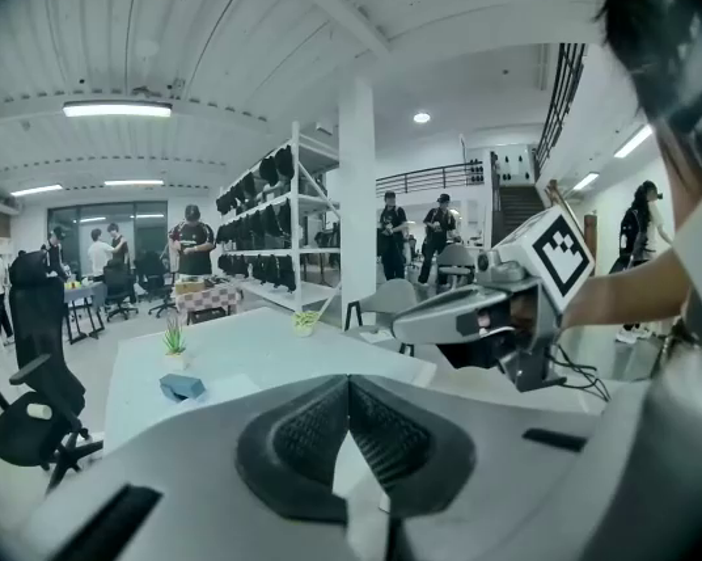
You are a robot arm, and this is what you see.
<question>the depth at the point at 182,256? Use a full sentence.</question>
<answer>The point at 182,256 appears at a camera distance of 1.98 m.</answer>
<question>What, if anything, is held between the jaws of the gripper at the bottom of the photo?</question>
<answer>The gripper does not appear to be holding any object.</answer>
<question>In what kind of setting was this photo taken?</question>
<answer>A large indoor workspace</answer>
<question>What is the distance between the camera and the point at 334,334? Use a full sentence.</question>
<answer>In this image, the depth of the point at 334,334 is roughly 0.64 m.</answer>
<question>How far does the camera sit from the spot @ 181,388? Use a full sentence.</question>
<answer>The z-distance from the camera to the spot @ 181,388 is 0.26 m.</answer>
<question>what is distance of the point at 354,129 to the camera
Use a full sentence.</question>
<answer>The depth of the point at 354,129 is 1.46 m.</answer>
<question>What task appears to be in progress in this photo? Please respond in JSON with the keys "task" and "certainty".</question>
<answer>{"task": "tabletop manipulation using hand-held grippers; the exact goal is not clear", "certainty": "low"}</answer>
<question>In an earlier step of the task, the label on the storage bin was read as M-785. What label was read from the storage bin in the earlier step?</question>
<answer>M-785</answer>
